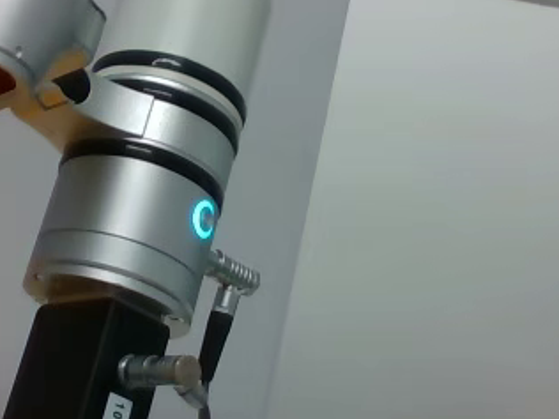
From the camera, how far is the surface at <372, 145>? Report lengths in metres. 3.00
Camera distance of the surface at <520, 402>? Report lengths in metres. 3.12
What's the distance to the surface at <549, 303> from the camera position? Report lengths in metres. 3.11
